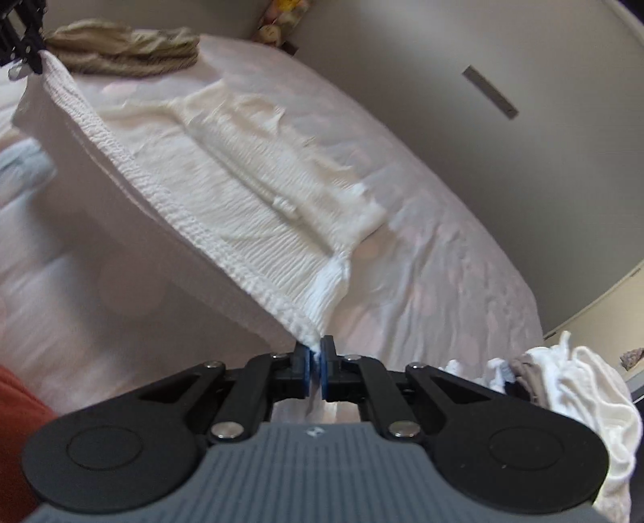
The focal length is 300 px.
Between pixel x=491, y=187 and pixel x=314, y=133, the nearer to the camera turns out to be pixel x=314, y=133.
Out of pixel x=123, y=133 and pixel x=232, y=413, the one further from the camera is pixel x=123, y=133.
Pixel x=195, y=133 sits 43 cm from the camera.
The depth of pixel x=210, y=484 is 4 cm.
